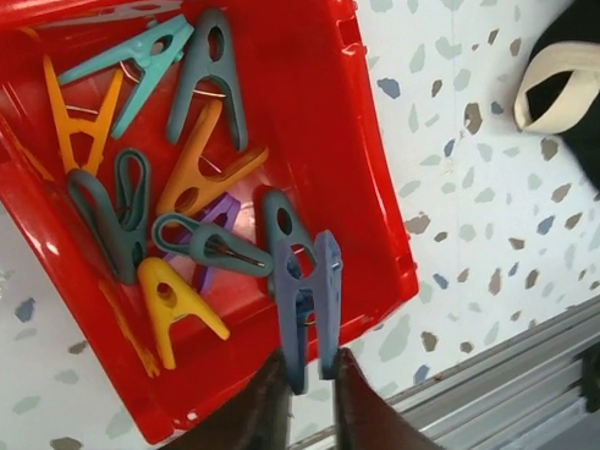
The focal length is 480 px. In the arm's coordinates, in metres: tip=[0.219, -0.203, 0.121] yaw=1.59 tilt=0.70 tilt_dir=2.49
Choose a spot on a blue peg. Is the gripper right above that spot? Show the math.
Blue peg: at (310, 300)
Spot straight below the gripper: (224, 266)
Error right in the image ≈ -0.002 m
Error up in the image ≈ 0.018 m (measured parallel to the ground, though from here the point appears below the landing spot)
Image right, in the arm's axes = (cos(yaw), sin(yaw)) = (cos(1.59), sin(1.59)) = (-0.019, 1.000)
Image up, in the arm's axes = (-sin(yaw), cos(yaw)) = (-1.000, -0.019)
Move = error right × image right + error up × image up = -0.002 × (-0.019, 1.000) + 0.018 × (-1.000, -0.019) = (-0.018, -0.002) m
Target = tip + move = (0.219, -0.203) + (-0.018, -0.002) = (0.201, -0.205) m
Distance to move = √((-0.018)² + (-0.002)²) = 0.018 m
Lined up (within 0.02 m)? 0.018 < 0.02, so yes
